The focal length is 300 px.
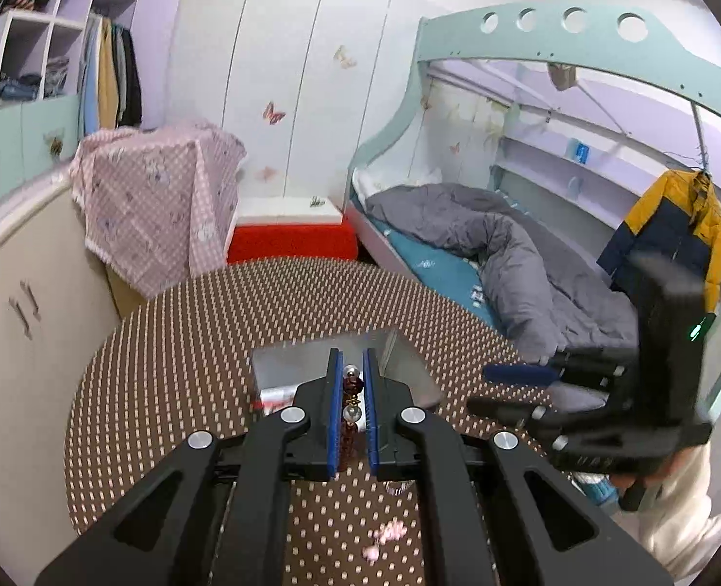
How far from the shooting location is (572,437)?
115mm

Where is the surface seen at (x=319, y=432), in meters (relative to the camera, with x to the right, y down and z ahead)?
(-0.011, 0.039, 0.078)

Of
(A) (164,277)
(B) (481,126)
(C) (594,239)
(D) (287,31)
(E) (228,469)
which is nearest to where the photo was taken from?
(E) (228,469)

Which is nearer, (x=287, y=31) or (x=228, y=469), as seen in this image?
(x=228, y=469)

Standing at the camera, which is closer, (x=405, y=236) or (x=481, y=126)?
(x=405, y=236)

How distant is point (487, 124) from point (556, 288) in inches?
54.17

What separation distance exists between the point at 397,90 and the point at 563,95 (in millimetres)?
1146

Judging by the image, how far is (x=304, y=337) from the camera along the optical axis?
353 mm

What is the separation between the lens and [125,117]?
2.742ft

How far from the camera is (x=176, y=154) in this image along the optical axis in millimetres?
726

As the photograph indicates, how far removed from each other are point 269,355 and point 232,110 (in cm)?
153.6

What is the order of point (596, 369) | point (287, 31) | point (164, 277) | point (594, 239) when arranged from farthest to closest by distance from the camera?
point (594, 239)
point (287, 31)
point (164, 277)
point (596, 369)

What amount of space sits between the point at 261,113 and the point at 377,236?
2.986 feet

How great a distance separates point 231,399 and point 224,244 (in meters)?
1.163

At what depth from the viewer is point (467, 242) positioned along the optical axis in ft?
4.088

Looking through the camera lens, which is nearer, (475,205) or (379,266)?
(379,266)

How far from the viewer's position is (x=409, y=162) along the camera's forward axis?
1.781 m

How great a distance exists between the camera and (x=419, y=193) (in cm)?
155.7

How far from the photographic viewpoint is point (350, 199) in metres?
1.732

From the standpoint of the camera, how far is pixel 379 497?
210 millimetres

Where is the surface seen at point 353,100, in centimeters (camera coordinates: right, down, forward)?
(-3.1, -108.1, 144.2)

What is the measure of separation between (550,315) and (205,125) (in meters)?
1.575

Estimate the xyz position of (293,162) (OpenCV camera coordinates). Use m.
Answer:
(-0.378, -0.735, 1.553)
